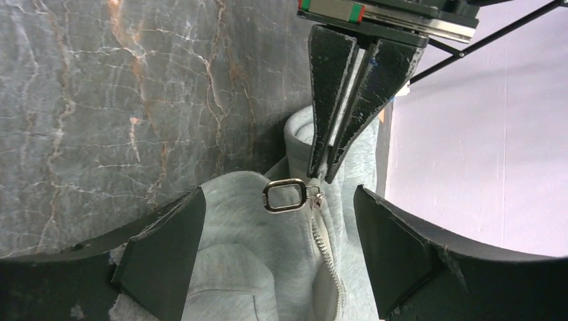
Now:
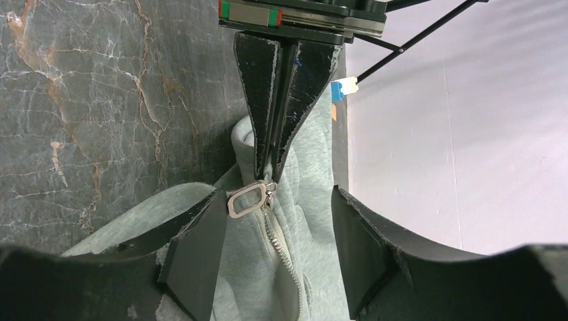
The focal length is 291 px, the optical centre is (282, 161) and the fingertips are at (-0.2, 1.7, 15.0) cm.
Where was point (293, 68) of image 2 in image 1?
[368, 67]
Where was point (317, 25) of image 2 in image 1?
[401, 24]
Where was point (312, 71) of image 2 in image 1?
[388, 73]
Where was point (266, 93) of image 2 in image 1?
[335, 91]
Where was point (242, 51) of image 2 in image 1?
[317, 45]
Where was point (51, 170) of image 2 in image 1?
[128, 144]
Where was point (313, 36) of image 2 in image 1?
[395, 36]
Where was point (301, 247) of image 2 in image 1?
[342, 250]
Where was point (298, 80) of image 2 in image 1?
[371, 80]
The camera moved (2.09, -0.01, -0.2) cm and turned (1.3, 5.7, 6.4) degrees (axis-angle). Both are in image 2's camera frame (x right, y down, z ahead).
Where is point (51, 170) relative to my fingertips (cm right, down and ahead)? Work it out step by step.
In image 1: (128, 144)
Lens distortion: small
Corrected for the turn = (128, 144) rotated by (-1.3, -5.7, -6.4) degrees = (88, 170)
Parallax in x = 88 - 51 = 37 px
Pixels from centre = 88 - 282 = -194 px
Depth = (focal length * move right - pixels from centre * move ahead) / parallax = (291 * 2.09 - (-194) * (-0.2)) / 37 = (608.19 - 38.8) / 37 = 569.39 / 37 = 15.4 cm
Right of the camera ≈ -12.4 cm
Down from the camera ≈ 0.5 cm
From the fingertips = (right, down, depth) - fingertips = (-12.4, 0.5, 15.4) - (-0.2, 1.7, 15.0) = (-12.2, -1.2, 0.4) cm
Is that point where the fingertips would close? no
